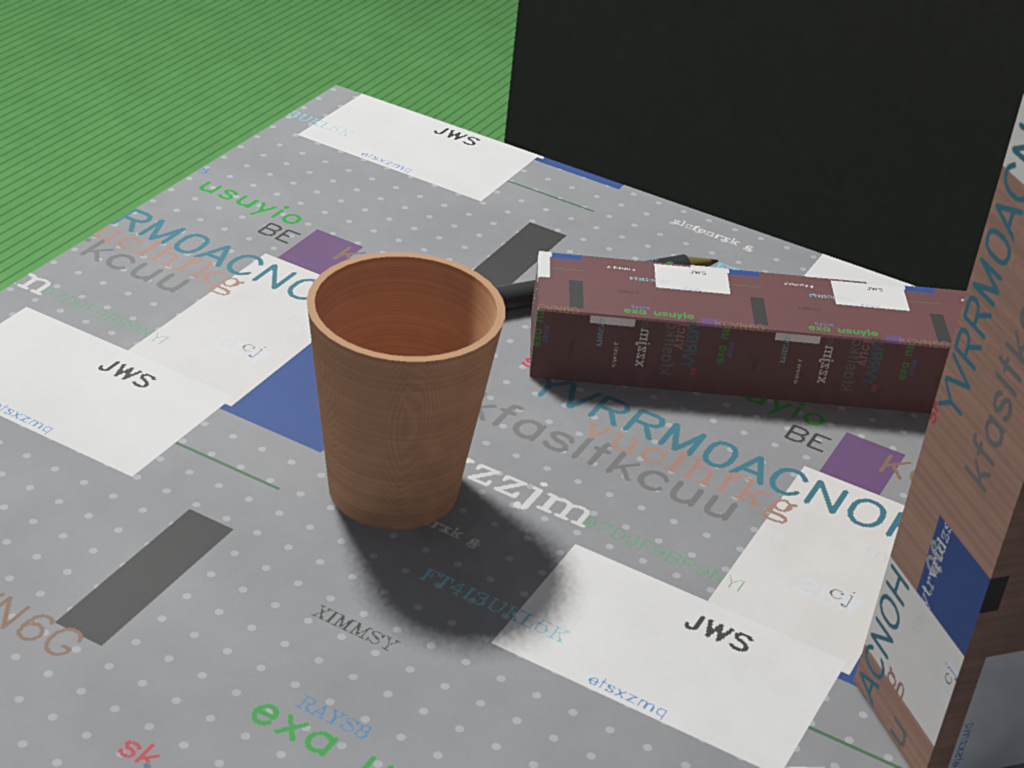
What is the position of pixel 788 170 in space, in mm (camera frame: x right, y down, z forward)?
(184, -142, 1167)

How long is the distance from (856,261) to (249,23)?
2294 millimetres

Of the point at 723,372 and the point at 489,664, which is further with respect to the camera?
the point at 723,372

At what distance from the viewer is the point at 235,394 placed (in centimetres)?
75.5

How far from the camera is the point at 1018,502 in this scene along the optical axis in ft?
1.756

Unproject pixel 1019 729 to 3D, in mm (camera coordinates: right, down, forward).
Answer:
(176, 120, 608)

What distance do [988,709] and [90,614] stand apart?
31.9cm

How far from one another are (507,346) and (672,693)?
22.2 centimetres

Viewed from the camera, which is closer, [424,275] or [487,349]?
[487,349]

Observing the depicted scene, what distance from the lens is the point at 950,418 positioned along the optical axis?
0.565m

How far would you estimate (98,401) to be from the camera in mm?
742

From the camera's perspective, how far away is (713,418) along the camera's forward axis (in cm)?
77.4

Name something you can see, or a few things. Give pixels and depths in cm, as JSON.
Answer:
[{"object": "cup", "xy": [400, 402], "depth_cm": 64.6}]

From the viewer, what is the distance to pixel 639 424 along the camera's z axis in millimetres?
765

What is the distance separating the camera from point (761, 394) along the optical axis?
2.585ft

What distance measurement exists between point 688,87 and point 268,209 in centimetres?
39.3

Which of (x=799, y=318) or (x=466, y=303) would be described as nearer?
(x=466, y=303)

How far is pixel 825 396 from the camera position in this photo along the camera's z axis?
2.584 ft
